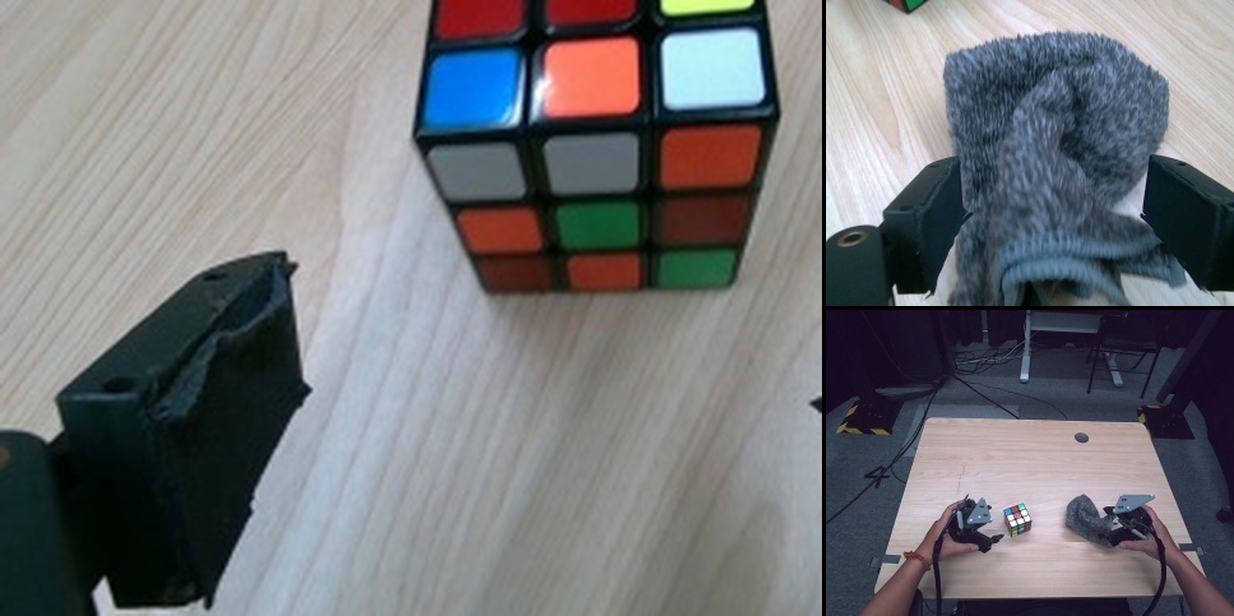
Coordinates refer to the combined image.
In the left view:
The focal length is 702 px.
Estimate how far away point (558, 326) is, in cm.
15.4
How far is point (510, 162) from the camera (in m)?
0.114
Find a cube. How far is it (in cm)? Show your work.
Pixel: (591, 101)
Opposite edges: (416, 108), (778, 108)
Size in the image = 778 − 416 = 362 px
Physical size ≈ 5.5 cm
Distance = focal length × physical size ÷ size in the image = 702 × 5.5 ÷ 362 = 10.7 cm
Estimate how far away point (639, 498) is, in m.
0.136
